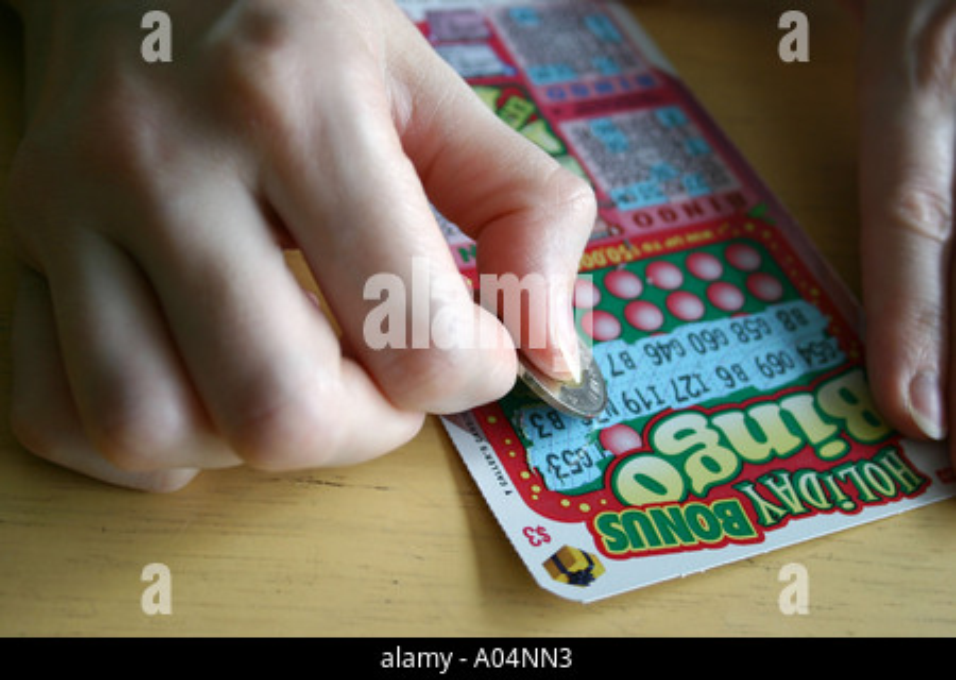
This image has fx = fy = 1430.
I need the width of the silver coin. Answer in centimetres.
Probably around 2.0 centimetres.
